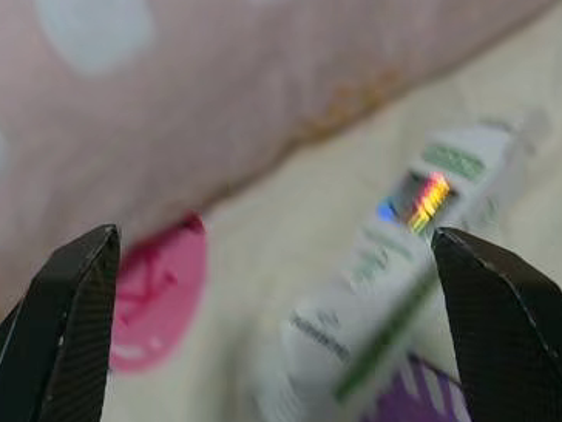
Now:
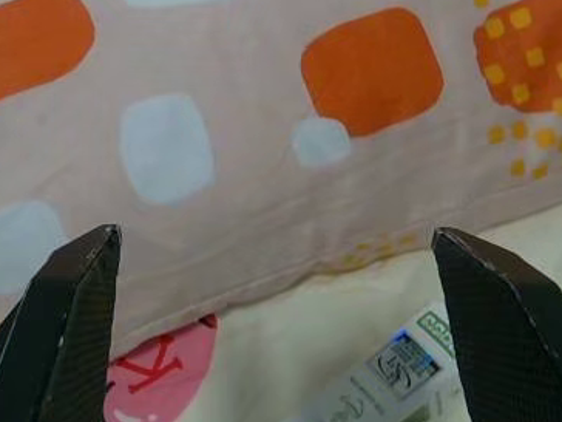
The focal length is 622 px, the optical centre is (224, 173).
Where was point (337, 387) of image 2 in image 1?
[352, 245]
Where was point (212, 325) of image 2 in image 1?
[198, 230]
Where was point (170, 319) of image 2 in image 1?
[146, 217]
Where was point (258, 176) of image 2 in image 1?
[206, 24]
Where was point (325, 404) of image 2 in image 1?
[343, 266]
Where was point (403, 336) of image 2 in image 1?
[411, 176]
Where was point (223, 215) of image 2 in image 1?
[176, 76]
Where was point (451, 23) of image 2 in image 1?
out of view
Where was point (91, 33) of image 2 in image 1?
out of view
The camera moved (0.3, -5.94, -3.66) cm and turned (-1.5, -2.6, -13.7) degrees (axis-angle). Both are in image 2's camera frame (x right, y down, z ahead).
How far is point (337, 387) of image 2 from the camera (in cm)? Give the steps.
Match in image 1: (352, 245)
Lens distortion: small
Corrected for the turn = (352, 245) rotated by (1.5, 2.6, 13.7) degrees = (362, 261)
Parallax in y = 261 − 387 = -126 px
Pixels from centre = 261 − 173 = 88 px
Depth = (focal length × move down − pixels from centre × move ahead) ÷ parallax = (622 × (-5.94) − 88 × (-3.66)) ÷ (-126) = (-3694.68 − (-322.08)) ÷ (-126) = -3372.6 ÷ (-126) = 26.8 cm
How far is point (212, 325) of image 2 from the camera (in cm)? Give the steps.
Match in image 1: (198, 230)
Lens distortion: small
Corrected for the turn = (198, 230) rotated by (1.5, 2.6, 13.7) degrees = (215, 209)
Parallax in y = 209 − 325 = -116 px
Pixels from centre = 209 − 173 = 36 px
Depth = (focal length × move down − pixels from centre × move ahead) ÷ parallax = (622 × (-5.94) − 36 × (-3.66)) ÷ (-116) = (-3694.68 − (-131.76)) ÷ (-116) = -3562.92 ÷ (-116) = 30.7 cm
